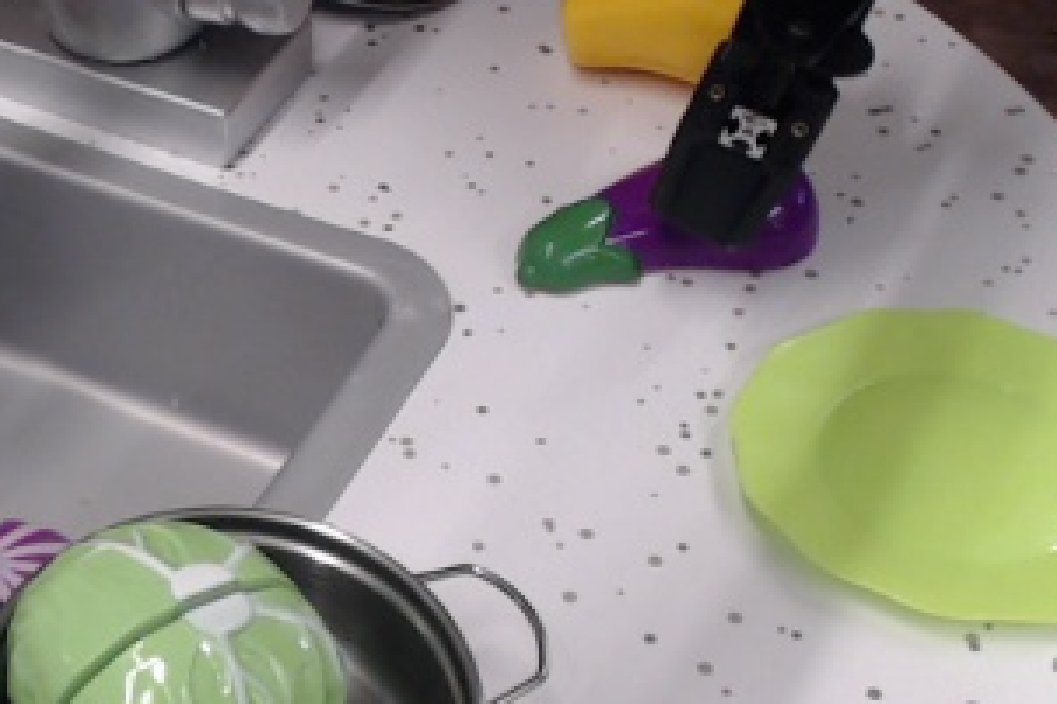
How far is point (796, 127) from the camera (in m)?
0.478
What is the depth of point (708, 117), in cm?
48.5
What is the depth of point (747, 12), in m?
0.542
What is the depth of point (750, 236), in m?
0.504
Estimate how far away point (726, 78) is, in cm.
47.8
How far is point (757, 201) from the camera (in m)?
0.495
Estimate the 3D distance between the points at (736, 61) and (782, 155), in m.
0.024
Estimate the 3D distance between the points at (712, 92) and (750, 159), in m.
0.019
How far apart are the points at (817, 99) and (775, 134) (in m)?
0.012
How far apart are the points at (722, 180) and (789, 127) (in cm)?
2.7
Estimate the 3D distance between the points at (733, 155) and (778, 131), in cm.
1.9
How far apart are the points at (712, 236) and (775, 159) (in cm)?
3.3
